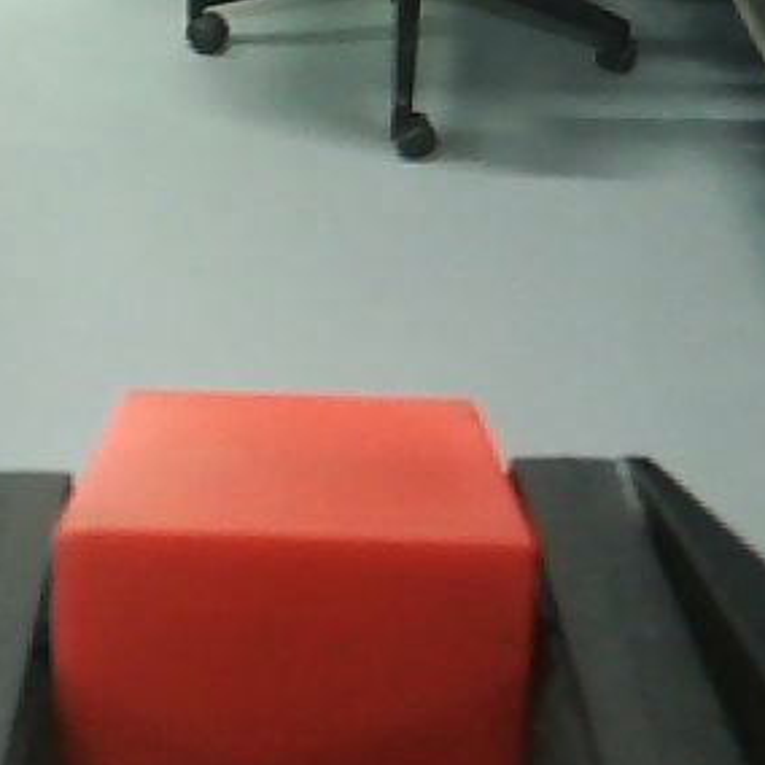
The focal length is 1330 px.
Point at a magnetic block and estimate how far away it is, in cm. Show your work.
Location: (294, 577)
Edges: (55, 637), (531, 637)
Apparent size = 531 − 55 = 476 px
Real size ≈ 3.3 cm
Distance from the camera = focal length × real size / apparent size = 1330 × 3.3 / 476 = 9.2 cm
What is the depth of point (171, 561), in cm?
9.0
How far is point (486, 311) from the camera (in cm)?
147.4
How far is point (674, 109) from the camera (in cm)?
179.1
